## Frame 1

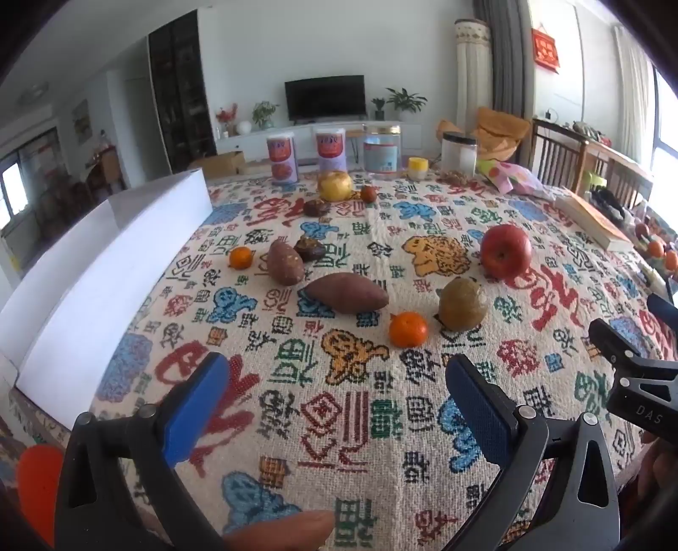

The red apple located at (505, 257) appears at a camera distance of 9.7 inches.
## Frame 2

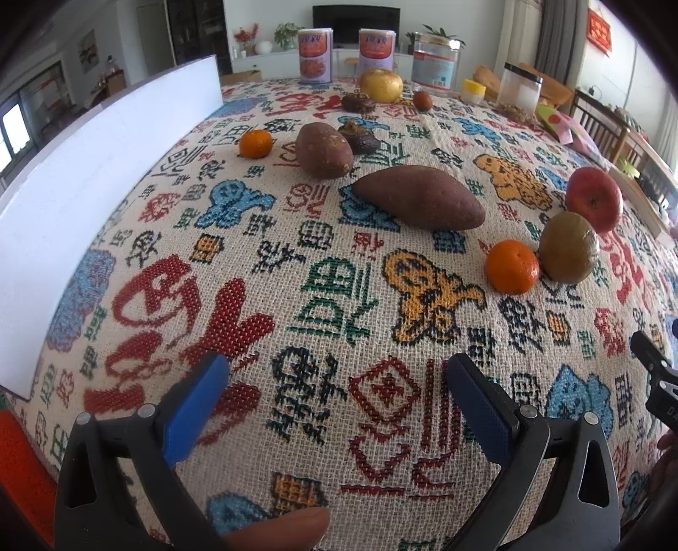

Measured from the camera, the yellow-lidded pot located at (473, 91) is 13.7 inches away.
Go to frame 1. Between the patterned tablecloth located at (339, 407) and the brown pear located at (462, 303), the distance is 5.2 inches.
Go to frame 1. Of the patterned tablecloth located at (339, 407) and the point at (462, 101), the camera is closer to the patterned tablecloth located at (339, 407).
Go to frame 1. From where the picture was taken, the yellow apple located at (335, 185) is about 17.4 inches away.
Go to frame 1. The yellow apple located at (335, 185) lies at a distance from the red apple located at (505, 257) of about 12.1 inches.
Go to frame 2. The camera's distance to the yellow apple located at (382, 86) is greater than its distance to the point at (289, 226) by 4.9 inches.
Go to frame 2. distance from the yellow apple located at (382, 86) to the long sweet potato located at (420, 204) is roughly 10.6 inches
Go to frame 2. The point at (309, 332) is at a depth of 4.8 inches.
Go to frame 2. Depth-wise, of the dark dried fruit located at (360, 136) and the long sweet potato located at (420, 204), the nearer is the long sweet potato.
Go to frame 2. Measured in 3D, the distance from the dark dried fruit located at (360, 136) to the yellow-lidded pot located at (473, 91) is 14.6 inches.
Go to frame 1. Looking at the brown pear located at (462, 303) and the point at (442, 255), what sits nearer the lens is the brown pear located at (462, 303).
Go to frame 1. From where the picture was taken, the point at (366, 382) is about 7.8 inches away.
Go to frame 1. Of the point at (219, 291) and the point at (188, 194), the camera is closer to the point at (219, 291).
